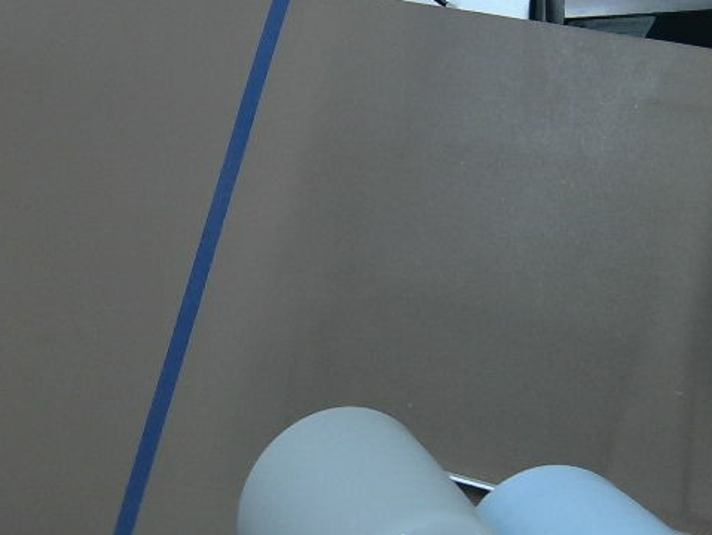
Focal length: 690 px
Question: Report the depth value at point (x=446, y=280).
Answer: Around 35.1 centimetres.

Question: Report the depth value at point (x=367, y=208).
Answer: Around 36.4 centimetres.

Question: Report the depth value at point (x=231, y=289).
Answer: Around 36.6 centimetres.

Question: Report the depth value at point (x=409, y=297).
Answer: Around 35.2 centimetres.

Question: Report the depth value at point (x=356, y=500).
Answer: Around 19.6 centimetres.

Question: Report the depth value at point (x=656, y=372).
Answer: Around 32.9 centimetres.

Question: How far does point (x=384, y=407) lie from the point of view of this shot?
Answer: Close to 34.4 centimetres.

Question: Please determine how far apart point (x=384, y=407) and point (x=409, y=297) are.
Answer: I'd say 5.7 centimetres.

